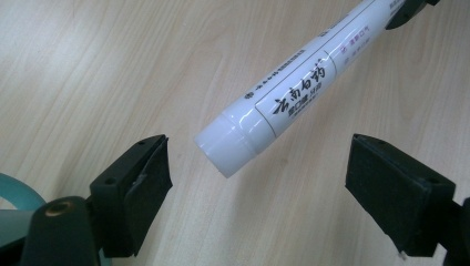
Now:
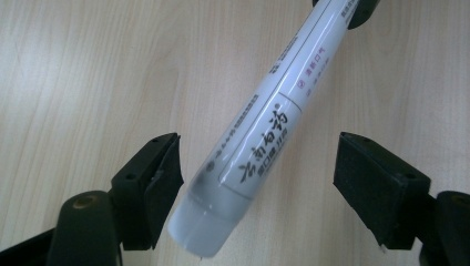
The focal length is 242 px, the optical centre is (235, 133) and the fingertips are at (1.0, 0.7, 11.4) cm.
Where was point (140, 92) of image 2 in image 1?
[182, 66]
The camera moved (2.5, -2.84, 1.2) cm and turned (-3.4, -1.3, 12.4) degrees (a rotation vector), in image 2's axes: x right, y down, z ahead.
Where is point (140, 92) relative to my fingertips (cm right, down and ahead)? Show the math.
Same point in image 1: (182, 66)
Lens distortion: small
Corrected for the turn = (182, 66) rotated by (3.4, 1.3, -12.4) degrees = (172, 63)
Disparity in x = 172 − 140 = 32 px
Pixels from centre = 172 − 235 = -63 px
Depth = (focal length × move right − pixels from centre × move ahead) ÷ disparity = (242 × 2.5 − (-63) × 1.2) ÷ 32 = (605 − (-75.6)) ÷ 32 = 680.6 ÷ 32 = 21.3 cm
Right of the camera = (x − centre x) × depth ÷ focal length = (140 − 235) × 21.3 ÷ 242 = -8.4 cm
Down from the camera = (y − centre y) × depth ÷ focal length = (92 − 133) × 21.3 ÷ 242 = -3.6 cm
From the fingertips = (right, down, depth) − fingertips = (-8.4, -3.6, 21.3) − (1.0, 0.7, 11.4) = (-9.4, -4.3, 9.9) cm
Would the fingertips close on that exact spot? no
